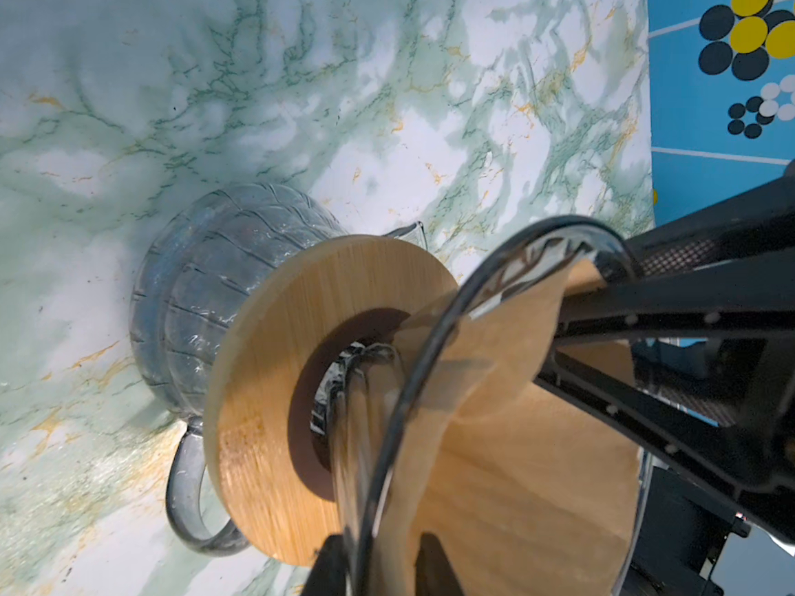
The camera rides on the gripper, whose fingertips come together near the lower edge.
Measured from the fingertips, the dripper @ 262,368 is 2 in away.
